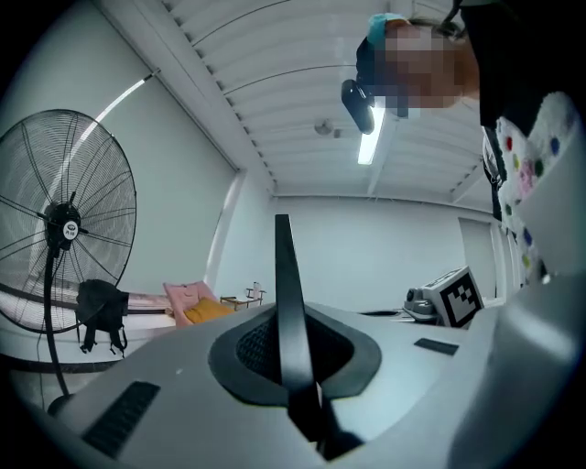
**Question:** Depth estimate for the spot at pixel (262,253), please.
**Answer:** The camera sees the spot at pixel (262,253) at a depth of 261 centimetres.

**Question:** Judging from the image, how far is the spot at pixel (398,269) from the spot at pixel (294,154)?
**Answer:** The segment joining the spot at pixel (398,269) and the spot at pixel (294,154) has a length of 259 centimetres.

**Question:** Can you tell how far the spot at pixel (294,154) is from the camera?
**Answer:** Seen from the camera, the spot at pixel (294,154) lies at a depth of 205 centimetres.

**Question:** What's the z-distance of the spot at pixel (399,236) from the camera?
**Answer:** In this image, the depth of the spot at pixel (399,236) is roughly 209 centimetres.

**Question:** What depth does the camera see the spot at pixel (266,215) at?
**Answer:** The camera sees the spot at pixel (266,215) at a depth of 279 centimetres.

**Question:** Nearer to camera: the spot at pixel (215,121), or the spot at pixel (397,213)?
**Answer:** Of the spot at pixel (397,213) and the spot at pixel (215,121), the one nearer the lens is the spot at pixel (215,121).

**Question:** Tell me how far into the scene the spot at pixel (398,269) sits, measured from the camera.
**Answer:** Seen from the camera, the spot at pixel (398,269) lies at a depth of 193 centimetres.

